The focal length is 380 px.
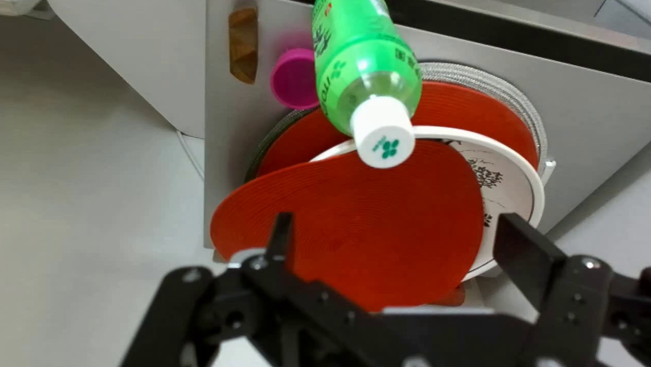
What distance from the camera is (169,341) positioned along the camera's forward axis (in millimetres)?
84

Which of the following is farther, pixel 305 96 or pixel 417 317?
pixel 305 96

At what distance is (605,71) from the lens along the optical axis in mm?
400

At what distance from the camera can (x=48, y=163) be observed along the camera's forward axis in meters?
0.694

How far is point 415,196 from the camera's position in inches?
17.61

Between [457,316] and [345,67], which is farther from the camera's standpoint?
[345,67]

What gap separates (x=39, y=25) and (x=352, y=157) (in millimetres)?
945

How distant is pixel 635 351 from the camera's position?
0.366 ft

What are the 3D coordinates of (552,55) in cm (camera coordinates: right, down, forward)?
(23.3, -13.1, 38.6)

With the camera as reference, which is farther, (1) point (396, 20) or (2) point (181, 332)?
(1) point (396, 20)

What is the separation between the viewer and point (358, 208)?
1.440ft

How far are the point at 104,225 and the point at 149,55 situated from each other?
0.316 meters

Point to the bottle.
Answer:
(364, 59)

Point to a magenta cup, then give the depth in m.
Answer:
(294,79), 0.360 m

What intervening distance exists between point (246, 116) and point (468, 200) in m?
0.290

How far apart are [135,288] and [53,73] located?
54.8cm

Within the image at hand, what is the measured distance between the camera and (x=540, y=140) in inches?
17.92

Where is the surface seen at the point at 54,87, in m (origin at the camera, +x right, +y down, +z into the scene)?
(-0.576, -0.205, 0.803)

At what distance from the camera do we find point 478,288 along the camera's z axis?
791mm
